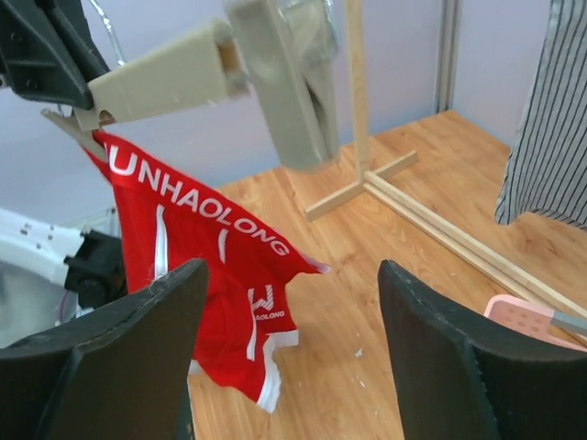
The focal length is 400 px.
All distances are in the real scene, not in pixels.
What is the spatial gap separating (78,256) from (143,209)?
29.8 cm

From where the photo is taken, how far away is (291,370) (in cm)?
51.7

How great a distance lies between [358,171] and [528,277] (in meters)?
0.339

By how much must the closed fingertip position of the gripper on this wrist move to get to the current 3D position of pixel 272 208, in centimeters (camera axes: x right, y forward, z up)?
(-3.9, 62.3, 4.1)

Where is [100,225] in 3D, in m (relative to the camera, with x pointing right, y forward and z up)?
(-0.394, 0.818, -0.012)

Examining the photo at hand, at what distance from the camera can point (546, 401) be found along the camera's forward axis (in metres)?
0.049

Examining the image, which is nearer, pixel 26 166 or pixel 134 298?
pixel 134 298

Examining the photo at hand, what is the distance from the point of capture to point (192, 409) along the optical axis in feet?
1.648

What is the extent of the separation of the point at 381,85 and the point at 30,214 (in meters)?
0.783

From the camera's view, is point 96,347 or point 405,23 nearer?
point 96,347

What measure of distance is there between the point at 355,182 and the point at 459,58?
392 mm

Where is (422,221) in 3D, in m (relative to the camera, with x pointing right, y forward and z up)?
(0.216, 0.652, -0.002)

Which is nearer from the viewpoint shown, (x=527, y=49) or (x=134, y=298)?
(x=134, y=298)

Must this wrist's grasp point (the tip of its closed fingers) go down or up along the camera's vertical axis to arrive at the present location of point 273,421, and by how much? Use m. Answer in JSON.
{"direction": "down", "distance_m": 0.222}

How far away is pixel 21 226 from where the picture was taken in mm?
515

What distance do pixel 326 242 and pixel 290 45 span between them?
1.885 ft

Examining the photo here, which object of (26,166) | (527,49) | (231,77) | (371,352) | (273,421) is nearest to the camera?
(231,77)

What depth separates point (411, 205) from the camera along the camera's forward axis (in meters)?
0.651

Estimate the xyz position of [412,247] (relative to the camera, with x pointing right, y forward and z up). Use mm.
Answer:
(194, 635, -45)

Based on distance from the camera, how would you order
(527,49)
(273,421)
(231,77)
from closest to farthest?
(231,77), (273,421), (527,49)

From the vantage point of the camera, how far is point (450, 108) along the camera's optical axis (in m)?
0.935

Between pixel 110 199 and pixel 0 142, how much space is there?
20.9cm

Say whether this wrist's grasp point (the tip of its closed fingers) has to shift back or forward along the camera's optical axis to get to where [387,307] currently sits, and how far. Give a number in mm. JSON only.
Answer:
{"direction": "back", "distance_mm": 20}

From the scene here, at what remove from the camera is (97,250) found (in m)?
0.539

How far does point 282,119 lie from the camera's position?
0.407 feet

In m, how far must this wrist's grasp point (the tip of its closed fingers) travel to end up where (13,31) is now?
0.256

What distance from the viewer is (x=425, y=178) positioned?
75.9cm
